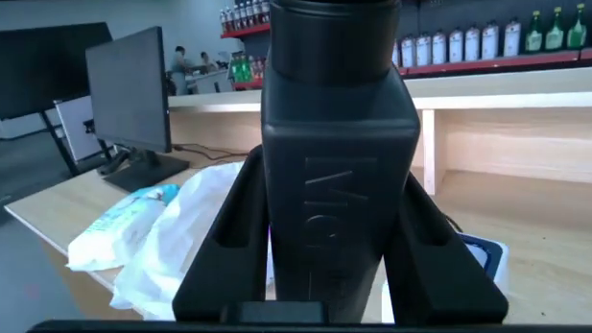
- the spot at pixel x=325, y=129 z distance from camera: 2.6 in
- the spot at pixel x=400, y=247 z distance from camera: 3.3 in
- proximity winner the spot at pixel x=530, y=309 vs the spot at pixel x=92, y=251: the spot at pixel x=530, y=309
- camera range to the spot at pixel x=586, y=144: 18.1 in
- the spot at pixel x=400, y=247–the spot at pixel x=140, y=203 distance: 23.7 in
